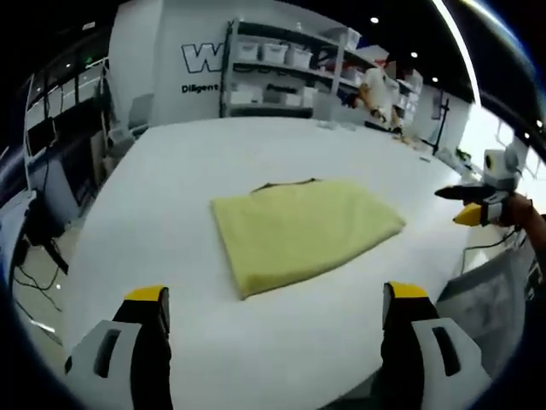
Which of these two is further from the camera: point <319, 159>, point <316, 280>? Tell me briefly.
Point <319, 159>, it's more distant.
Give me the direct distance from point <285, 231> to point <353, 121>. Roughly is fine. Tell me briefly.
Roughly 151cm.
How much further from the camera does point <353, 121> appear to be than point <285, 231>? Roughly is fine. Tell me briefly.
That's about 110cm.
